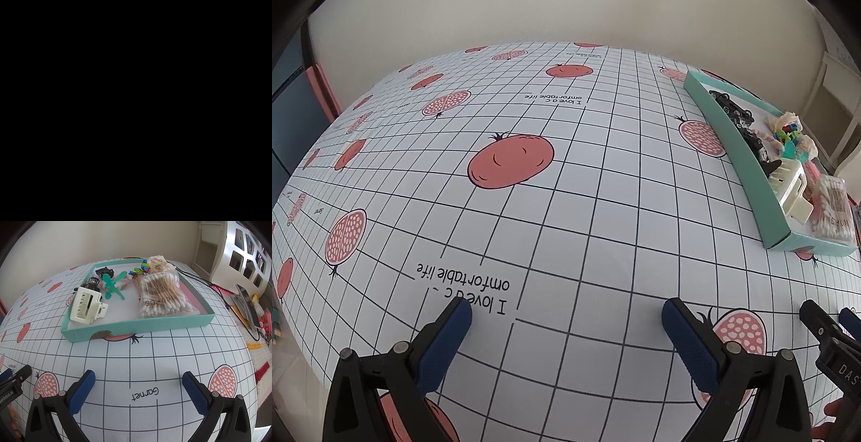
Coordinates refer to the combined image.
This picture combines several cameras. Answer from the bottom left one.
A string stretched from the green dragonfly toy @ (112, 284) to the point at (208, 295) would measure 239mm.
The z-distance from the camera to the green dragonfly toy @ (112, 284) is 157mm.
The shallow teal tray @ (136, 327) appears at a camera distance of 129mm.
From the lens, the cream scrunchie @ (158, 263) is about 224mm away.
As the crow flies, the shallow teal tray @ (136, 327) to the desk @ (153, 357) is 42mm.
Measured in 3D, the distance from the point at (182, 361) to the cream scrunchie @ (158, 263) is 261mm.
